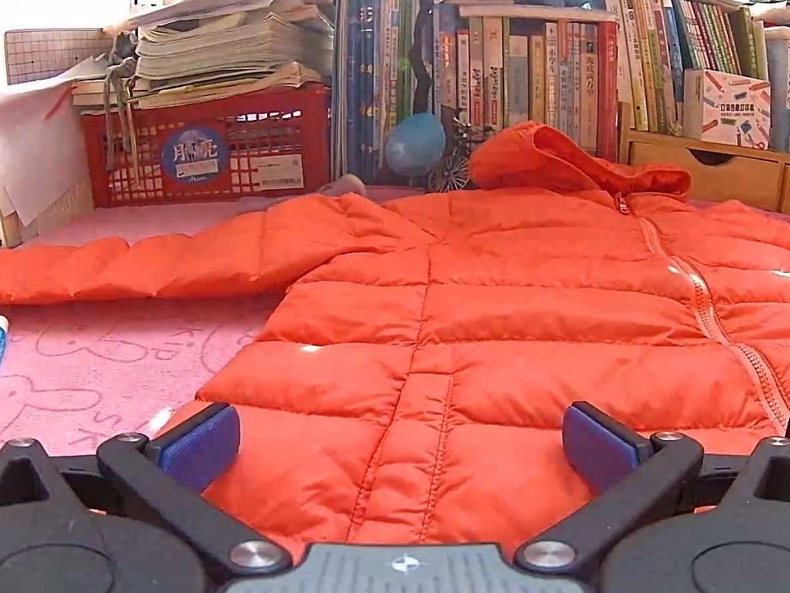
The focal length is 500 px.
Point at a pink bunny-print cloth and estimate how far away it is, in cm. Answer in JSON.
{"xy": [84, 374], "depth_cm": 23.3}
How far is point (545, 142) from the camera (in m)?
0.424
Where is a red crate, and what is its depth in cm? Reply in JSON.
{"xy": [263, 142], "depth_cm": 58.9}
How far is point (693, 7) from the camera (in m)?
0.535
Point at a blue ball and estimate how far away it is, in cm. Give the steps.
Location: (415, 145)
Opposite edges: (391, 168), (440, 122)
Apparent span = √((440 - 391)² + (168 - 122)²) = 67 px
Real span ≈ 8.0 cm
Distance = focal length × real span / apparent span = 500 × 8.0 / 67 = 59.7 cm
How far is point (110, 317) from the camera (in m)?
0.299
